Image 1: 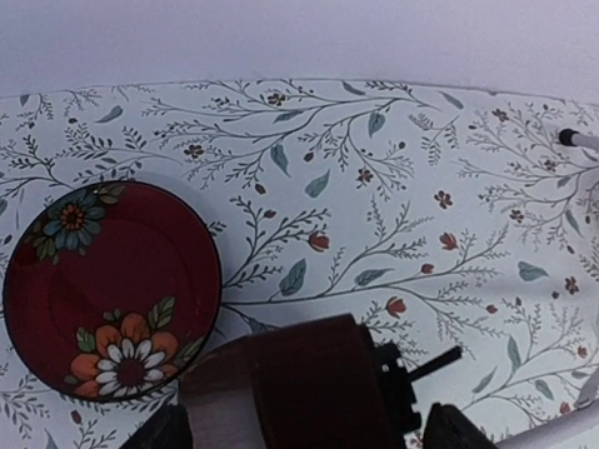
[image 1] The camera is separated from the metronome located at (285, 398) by 3.2 inches.
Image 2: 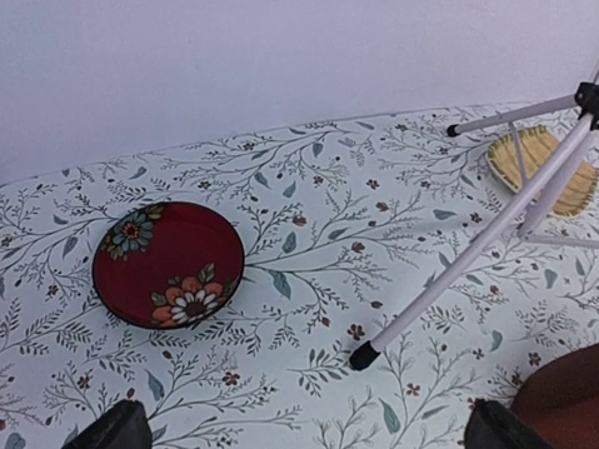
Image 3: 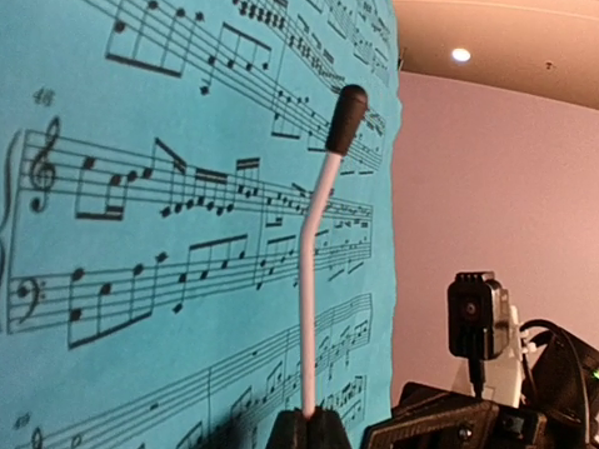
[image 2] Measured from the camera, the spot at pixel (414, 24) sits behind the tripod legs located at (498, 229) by 8.2 inches.
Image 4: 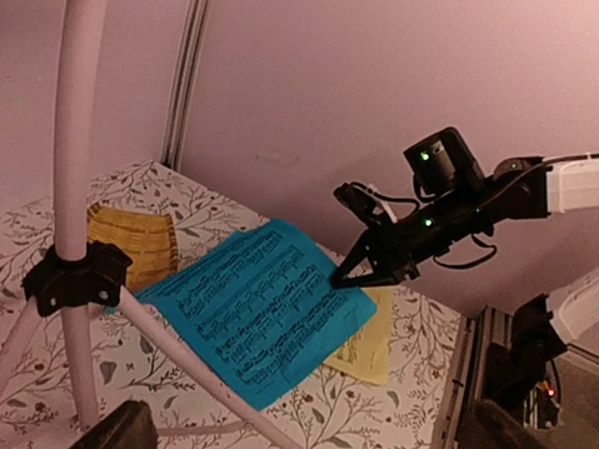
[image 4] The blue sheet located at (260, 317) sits 19.0 inches from the camera.
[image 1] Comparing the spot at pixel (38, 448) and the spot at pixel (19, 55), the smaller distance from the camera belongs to the spot at pixel (38, 448).
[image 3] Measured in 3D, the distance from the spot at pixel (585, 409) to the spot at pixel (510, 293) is 18.7 inches.
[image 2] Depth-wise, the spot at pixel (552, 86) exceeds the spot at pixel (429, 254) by 10.6 inches.
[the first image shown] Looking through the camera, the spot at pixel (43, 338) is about 9.6 inches away.
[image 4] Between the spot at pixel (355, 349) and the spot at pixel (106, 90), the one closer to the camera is the spot at pixel (355, 349).
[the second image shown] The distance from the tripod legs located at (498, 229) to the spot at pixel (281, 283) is 8.6 inches.
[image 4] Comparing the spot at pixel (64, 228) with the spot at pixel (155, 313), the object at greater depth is the spot at pixel (155, 313).
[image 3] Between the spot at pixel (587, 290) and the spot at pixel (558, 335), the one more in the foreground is the spot at pixel (558, 335).
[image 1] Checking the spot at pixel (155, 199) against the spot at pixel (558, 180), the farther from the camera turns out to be the spot at pixel (558, 180).
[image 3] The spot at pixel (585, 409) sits 9.5 inches from the camera.
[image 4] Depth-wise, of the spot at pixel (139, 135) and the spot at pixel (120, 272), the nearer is the spot at pixel (120, 272).
